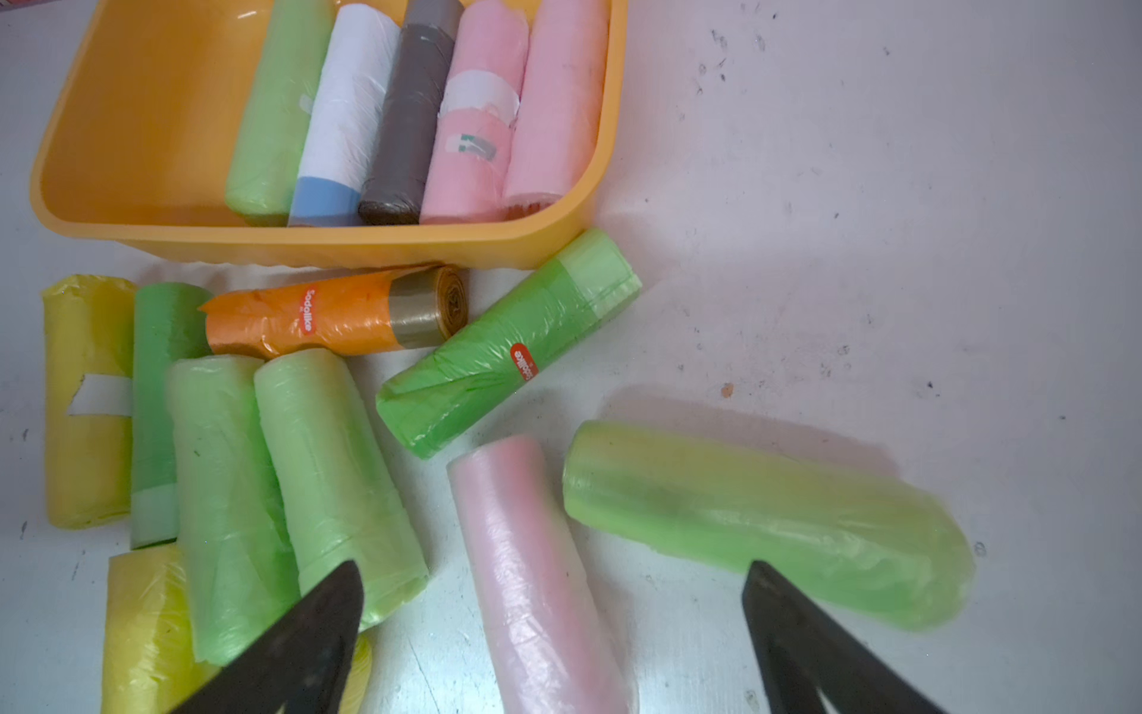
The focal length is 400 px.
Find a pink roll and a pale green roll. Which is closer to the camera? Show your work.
Pink roll: pixel (553, 658), depth ≈ 17.2 cm
Pale green roll: pixel (347, 516), depth ≈ 19.7 cm
Depths: 17.2 < 19.7
Closer: pink roll
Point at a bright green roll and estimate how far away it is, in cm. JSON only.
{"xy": [858, 536], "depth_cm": 16.1}
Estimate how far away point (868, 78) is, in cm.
25.1
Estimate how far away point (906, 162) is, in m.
0.235
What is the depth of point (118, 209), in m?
0.281
